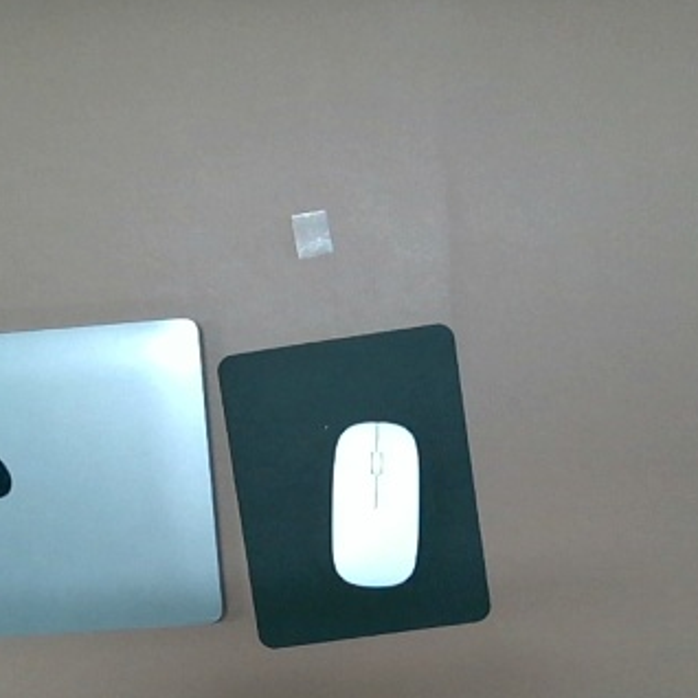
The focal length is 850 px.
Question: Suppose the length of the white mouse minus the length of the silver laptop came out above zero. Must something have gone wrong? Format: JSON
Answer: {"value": "yes"}

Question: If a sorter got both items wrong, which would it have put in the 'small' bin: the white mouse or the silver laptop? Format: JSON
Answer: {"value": "the silver laptop"}

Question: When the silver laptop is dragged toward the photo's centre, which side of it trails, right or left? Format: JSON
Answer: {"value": "left"}

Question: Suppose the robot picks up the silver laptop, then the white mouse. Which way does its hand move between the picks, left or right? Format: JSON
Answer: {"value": "right"}

